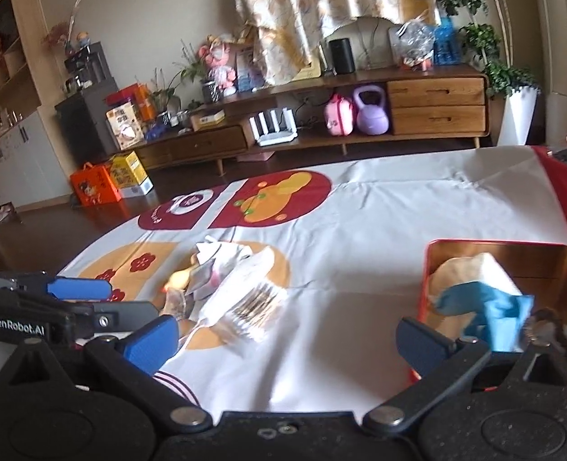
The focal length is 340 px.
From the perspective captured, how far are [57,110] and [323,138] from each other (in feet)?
7.10

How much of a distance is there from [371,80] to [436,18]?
50.5cm

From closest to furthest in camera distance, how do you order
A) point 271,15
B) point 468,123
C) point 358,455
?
point 358,455
point 468,123
point 271,15

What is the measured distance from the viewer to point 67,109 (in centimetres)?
214.7

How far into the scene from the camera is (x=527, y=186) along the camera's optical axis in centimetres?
43.8

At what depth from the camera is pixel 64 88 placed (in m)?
2.35

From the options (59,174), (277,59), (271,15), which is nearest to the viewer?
(271,15)

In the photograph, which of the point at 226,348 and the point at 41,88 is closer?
the point at 226,348

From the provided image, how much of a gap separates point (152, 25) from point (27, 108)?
1.67 m

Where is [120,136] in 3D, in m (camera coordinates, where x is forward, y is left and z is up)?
(2.211, 1.201, 0.695)

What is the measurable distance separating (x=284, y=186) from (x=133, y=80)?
222.0 cm

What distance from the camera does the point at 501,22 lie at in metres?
1.18

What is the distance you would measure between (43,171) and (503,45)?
3.82 meters

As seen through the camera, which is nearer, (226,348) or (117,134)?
(226,348)

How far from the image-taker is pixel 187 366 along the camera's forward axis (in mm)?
364

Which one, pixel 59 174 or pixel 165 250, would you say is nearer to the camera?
pixel 165 250

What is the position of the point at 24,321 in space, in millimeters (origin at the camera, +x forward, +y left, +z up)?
(136, 139, -47)

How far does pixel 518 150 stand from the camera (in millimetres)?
494

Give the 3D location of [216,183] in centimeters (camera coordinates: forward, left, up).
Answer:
(207.7, 42.0, 29.7)

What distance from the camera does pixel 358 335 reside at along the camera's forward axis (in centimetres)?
34.6

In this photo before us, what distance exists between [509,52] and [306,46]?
1123 mm

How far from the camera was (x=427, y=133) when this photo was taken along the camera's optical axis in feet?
5.19

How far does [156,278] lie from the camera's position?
0.53 meters
